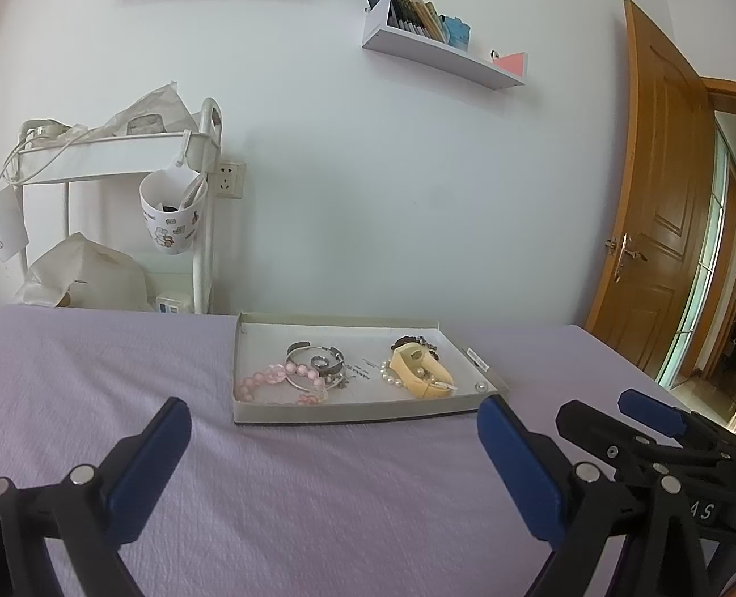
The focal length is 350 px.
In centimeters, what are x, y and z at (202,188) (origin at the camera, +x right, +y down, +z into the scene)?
(-23.2, -15.9, 43.6)

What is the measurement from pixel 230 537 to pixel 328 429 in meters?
0.142

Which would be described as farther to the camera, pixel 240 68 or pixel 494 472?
pixel 240 68

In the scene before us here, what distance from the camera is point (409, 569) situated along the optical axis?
0.586ft

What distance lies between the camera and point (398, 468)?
27.0cm

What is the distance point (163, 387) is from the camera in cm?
29.8

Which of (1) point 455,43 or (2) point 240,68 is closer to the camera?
(2) point 240,68

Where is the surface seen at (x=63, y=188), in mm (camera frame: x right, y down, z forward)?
(-665, -253, 520)

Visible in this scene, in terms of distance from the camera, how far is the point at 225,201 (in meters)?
0.737

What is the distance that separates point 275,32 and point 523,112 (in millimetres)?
724

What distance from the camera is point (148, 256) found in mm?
724

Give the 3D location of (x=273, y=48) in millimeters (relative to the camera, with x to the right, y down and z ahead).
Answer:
(-204, -583, 631)

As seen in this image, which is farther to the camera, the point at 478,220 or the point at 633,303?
the point at 633,303

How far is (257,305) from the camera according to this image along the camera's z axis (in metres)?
0.851

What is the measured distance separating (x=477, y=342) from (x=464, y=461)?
0.928ft

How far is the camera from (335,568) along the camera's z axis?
17.2 centimetres

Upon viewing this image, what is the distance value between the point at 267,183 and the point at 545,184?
84.0 cm

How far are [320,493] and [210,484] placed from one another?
8.4cm

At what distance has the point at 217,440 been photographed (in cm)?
25.6

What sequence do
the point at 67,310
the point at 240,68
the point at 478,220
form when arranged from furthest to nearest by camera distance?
the point at 478,220 → the point at 240,68 → the point at 67,310

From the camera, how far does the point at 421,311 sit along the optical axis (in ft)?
3.269

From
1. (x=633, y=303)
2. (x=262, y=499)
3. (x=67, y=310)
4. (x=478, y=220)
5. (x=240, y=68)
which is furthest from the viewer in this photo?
(x=633, y=303)

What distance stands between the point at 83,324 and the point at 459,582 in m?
0.515
